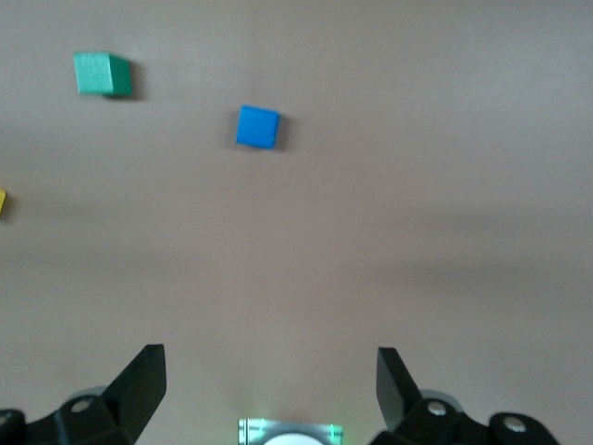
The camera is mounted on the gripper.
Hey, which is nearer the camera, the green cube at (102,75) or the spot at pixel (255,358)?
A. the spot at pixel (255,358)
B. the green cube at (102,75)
B
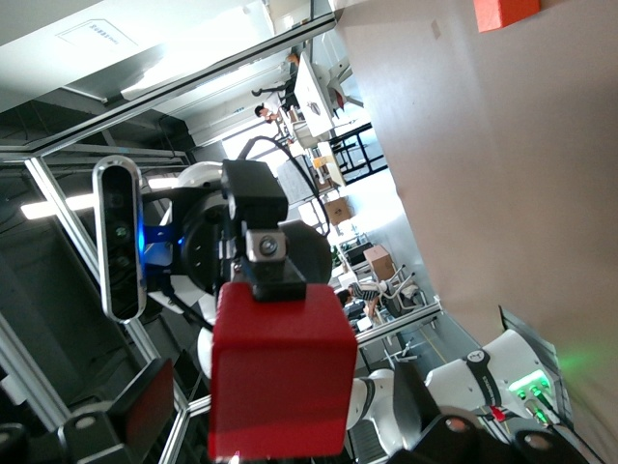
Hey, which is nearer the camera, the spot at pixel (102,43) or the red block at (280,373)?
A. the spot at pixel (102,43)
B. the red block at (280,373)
B
